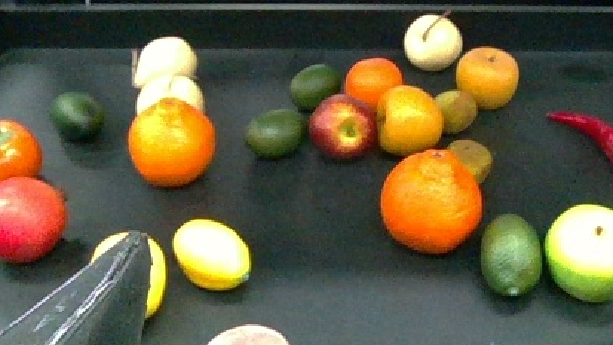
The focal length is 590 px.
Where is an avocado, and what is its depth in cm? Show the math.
Position in the image: (512, 255)
Opposite edges: (480, 255), (542, 255)
Apparent span = 542 - 480 = 62 px
Actual span ≈ 5.6 cm
Distance from the camera = focal length × actual span / apparent span = 590 × 5.6 / 62 = 53.3 cm
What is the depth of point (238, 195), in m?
0.682
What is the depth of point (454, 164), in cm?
61.1
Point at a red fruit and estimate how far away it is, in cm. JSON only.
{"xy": [18, 217], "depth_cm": 55.8}
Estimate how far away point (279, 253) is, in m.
0.603
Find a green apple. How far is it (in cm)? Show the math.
Position in the image: (592, 252)
Opposite edges: (579, 299), (601, 205)
Apparent span = √((601 - 579)² + (299 - 205)²) = 97 px
Actual span ≈ 9.1 cm
Distance from the camera = focal length × actual span / apparent span = 590 × 9.1 / 97 = 55.4 cm
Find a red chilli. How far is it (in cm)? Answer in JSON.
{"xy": [598, 140], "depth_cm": 76.1}
